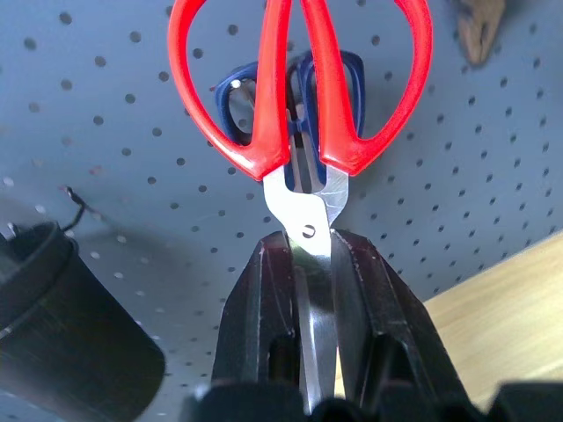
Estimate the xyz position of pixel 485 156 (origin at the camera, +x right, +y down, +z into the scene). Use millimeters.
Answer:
(169, -46, 283)

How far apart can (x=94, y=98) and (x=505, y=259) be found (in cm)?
37.3

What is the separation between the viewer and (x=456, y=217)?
0.30m

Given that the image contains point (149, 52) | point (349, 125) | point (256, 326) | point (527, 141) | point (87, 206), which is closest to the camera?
point (256, 326)

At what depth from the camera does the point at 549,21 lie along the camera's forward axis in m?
0.23

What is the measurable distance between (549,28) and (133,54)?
0.897 ft

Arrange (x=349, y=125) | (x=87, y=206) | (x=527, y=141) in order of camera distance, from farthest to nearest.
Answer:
(x=527, y=141) > (x=87, y=206) > (x=349, y=125)

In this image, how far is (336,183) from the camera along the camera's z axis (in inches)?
3.84

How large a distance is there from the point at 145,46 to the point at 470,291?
0.33 m

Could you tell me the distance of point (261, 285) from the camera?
7.2 cm

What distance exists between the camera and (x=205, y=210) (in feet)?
0.83

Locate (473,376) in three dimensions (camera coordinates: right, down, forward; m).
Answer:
(0.155, 0.131, 0.274)

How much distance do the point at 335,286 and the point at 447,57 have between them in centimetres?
21.1

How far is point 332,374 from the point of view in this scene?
10.0 cm

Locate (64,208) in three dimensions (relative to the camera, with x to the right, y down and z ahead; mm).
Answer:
(-146, -3, 233)

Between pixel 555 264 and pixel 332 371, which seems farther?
pixel 555 264

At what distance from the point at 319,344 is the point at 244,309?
39 mm

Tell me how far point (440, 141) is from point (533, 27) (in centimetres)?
9.3

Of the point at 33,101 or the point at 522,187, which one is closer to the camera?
the point at 33,101

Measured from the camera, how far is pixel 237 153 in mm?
97

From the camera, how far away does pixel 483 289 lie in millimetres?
313

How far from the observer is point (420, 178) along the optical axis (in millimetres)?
277

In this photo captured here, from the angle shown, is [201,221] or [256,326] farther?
[201,221]
